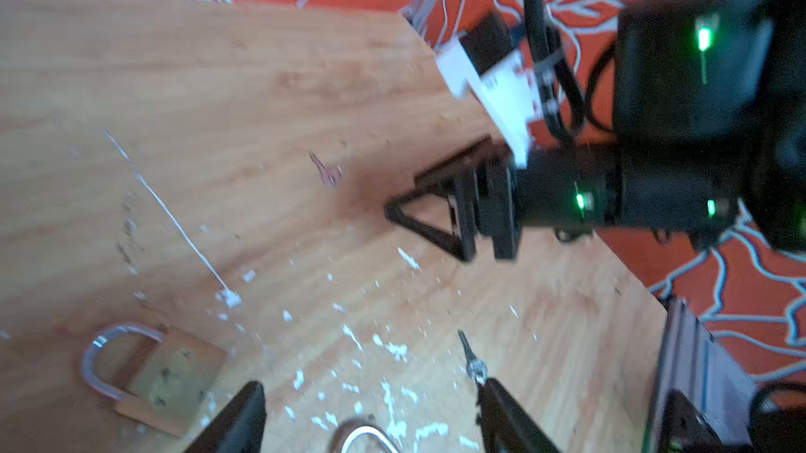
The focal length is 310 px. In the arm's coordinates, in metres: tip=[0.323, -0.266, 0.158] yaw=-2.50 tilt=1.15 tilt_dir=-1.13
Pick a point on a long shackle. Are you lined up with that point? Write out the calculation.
Long shackle: at (375, 451)
Going straight down, the gripper lands at: (272, 436)
Gap right in the picture: about 0.075 m
Gap up in the picture: about -0.006 m
Picture right, in the arm's axes = (cos(yaw), sin(yaw)) = (cos(-2.50), sin(-2.50)) = (-0.801, -0.598)
Picture up, in the arm's axes = (-sin(yaw), cos(yaw)) = (0.598, -0.801)
Move = gap right * picture right + gap up * picture up = 0.075 * (-0.801, -0.598) + (-0.006) * (0.598, -0.801) = (-0.064, -0.040) m
Target = tip + move = (0.323, -0.266) + (-0.064, -0.040) = (0.259, -0.306) m
Distance to move = sqrt((-0.064)^2 + (-0.040)^2) = 0.075 m
Lined up (within 0.02 m)? 0.075 >= 0.02, so no
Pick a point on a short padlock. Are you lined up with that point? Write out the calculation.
Short padlock: at (160, 379)
Going straight down, the gripper lands at: (272, 436)
Gap right in the picture: about -0.074 m
Gap up in the picture: about 0.024 m
Picture right, in the arm's axes = (cos(yaw), sin(yaw)) = (cos(-2.50), sin(-2.50)) = (-0.801, -0.598)
Picture up, in the arm's axes = (-sin(yaw), cos(yaw)) = (0.598, -0.801)
Move = gap right * picture right + gap up * picture up = -0.074 * (-0.801, -0.598) + 0.024 * (0.598, -0.801) = (0.074, 0.025) m
Target = tip + move = (0.323, -0.266) + (0.074, 0.025) = (0.397, -0.241) m
Distance to move = sqrt(0.074^2 + 0.025^2) = 0.078 m
Lined up (within 0.02 m)? 0.078 >= 0.02, so no
